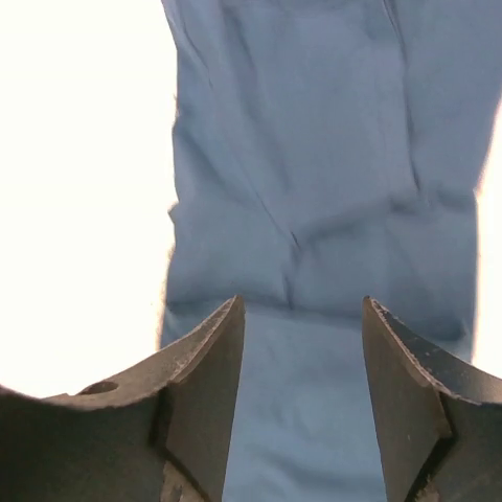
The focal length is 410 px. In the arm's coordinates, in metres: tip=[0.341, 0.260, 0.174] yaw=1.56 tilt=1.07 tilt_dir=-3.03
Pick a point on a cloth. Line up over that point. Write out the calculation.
Cloth: at (332, 133)
Spot straight below the gripper: (352, 320)
Error right in the image ≈ -0.012 m
Error up in the image ≈ 0.146 m
Image right, in the arm's axes = (cos(yaw), sin(yaw)) = (cos(1.56), sin(1.56)) = (0.011, 1.000)
Image up, in the arm's axes = (-sin(yaw), cos(yaw)) = (-1.000, 0.011)
Move = error right · image right + error up · image up = -0.012 · (0.011, 1.000) + 0.146 · (-1.000, 0.011) = (-0.146, -0.010) m
Target = tip + move = (0.341, 0.260) + (-0.146, -0.010) = (0.195, 0.250) m
Distance to move = √((-0.146)² + (-0.010)²) = 0.146 m
Lined up before the move (within 0.02 m)? 0.146 ≥ 0.02, so no
